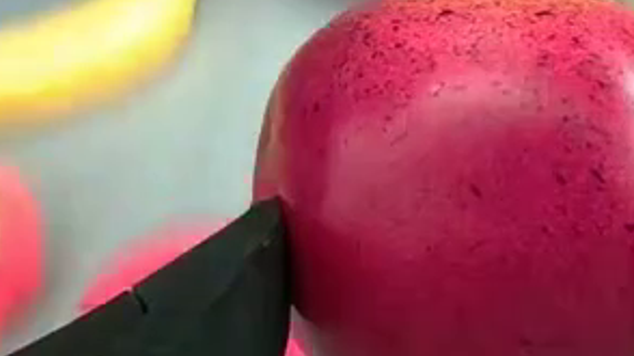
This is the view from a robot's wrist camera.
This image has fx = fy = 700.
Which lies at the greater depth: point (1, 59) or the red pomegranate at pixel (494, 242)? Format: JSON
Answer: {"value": "point (1, 59)"}
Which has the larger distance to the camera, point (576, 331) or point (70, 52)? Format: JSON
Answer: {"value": "point (70, 52)"}
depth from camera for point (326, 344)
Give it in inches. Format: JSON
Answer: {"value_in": 4.0}
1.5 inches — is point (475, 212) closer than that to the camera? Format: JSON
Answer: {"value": false}
